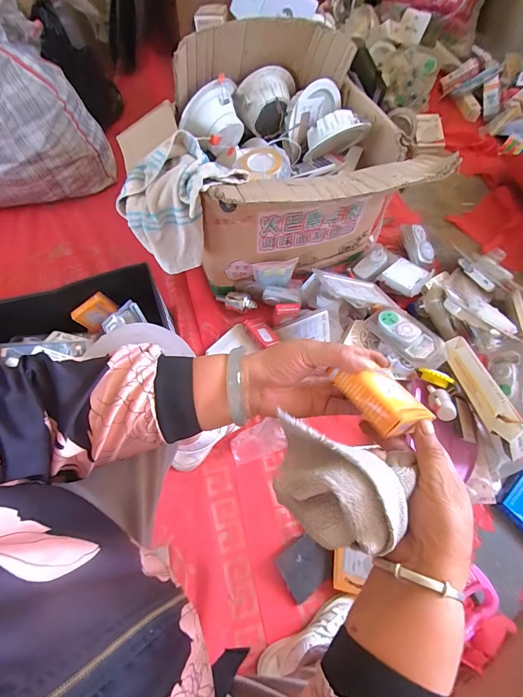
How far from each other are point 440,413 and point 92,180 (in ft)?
3.98

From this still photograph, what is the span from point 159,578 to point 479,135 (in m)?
1.75

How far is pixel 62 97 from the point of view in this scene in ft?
3.15

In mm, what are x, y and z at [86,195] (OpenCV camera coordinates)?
(-577, -507, 1148)

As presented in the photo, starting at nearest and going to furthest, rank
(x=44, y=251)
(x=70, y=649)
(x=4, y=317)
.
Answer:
(x=70, y=649)
(x=4, y=317)
(x=44, y=251)

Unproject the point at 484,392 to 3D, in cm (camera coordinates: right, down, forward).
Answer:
(46.4, 9.0, 71.6)

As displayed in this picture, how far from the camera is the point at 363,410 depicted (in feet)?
0.96

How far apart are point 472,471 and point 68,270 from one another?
1.21 m

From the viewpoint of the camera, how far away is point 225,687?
0.35 metres

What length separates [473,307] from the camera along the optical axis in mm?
803

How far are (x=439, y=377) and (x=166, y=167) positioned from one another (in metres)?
0.73

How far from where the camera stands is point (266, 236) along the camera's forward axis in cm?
78.7

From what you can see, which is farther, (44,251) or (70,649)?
(44,251)

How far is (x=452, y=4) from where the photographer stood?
1.39 meters

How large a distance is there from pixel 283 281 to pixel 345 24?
3.502 ft

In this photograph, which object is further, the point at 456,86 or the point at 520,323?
the point at 456,86

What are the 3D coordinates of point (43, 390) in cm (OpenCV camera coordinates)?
(-18.3, 3.5, 29.3)

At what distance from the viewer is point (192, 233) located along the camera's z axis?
2.314 ft

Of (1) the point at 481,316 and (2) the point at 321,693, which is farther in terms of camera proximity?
(1) the point at 481,316

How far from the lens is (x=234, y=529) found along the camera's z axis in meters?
0.73

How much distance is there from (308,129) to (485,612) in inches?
42.87

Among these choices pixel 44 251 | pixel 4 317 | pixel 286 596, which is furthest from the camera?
pixel 44 251

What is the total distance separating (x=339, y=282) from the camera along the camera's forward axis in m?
0.87
